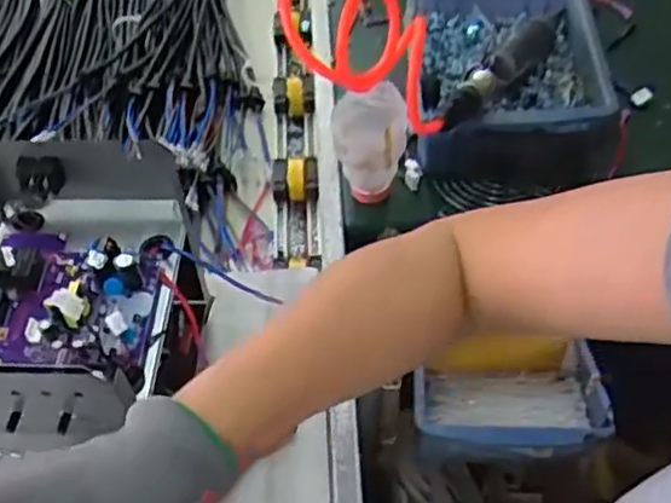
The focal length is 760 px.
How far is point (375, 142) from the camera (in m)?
0.680
